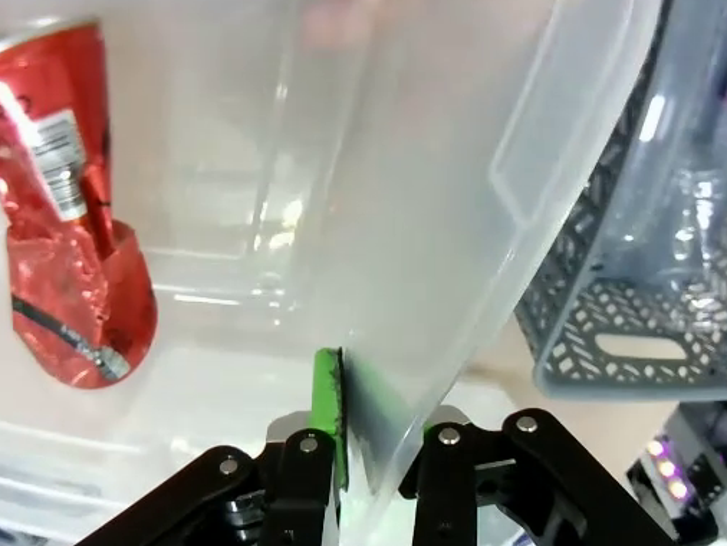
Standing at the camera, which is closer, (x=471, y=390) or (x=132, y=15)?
(x=132, y=15)

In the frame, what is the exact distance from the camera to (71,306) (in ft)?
0.48

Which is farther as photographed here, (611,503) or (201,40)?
(201,40)

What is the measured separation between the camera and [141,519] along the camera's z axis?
8.2cm

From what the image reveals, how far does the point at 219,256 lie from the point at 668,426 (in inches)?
65.83

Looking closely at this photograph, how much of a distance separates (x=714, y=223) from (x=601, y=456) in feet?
0.95

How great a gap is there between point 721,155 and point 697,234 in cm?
6.7

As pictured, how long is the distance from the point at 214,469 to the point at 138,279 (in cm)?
8.5

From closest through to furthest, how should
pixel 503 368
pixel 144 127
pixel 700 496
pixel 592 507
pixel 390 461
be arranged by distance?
pixel 592 507, pixel 390 461, pixel 144 127, pixel 503 368, pixel 700 496

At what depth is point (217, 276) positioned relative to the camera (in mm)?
258

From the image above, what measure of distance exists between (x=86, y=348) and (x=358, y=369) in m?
0.09

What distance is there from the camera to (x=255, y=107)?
206mm

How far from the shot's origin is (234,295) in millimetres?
267

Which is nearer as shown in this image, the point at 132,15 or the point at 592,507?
the point at 592,507

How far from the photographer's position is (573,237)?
23.1 cm

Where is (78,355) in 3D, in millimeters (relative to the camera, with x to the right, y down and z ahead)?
(-96, 28, 156)

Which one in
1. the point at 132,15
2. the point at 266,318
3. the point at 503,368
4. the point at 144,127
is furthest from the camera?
the point at 503,368

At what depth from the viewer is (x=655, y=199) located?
34.2 cm

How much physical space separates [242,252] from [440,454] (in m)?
0.17

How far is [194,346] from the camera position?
269mm

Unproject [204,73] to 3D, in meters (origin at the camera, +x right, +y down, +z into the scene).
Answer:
(-0.064, -0.081, 0.193)

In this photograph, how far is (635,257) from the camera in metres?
0.36

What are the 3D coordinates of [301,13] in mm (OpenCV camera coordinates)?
(-23, -101, 184)
